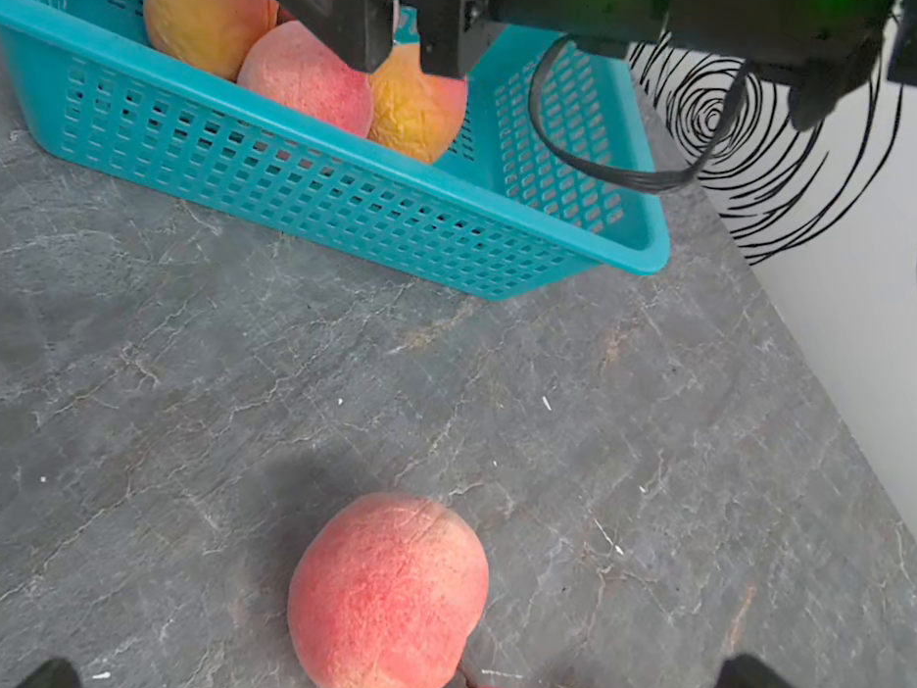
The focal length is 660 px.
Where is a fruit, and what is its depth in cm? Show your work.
Location: (392, 569)
Opposite edges: (299, 564), (466, 639)
Apparent size = √((466 − 299)² + (639 − 564)²) = 183 px
Real size ≈ 6.7 cm
Depth = focal length × real size / apparent size = 660 × 6.7 / 183 = 24.2 cm
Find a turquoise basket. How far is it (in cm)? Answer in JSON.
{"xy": [496, 222], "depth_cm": 32.3}
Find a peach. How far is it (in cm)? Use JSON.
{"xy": [209, 23], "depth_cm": 33.9}
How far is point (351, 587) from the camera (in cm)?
23.8
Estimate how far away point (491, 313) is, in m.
0.425
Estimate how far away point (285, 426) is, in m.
0.319
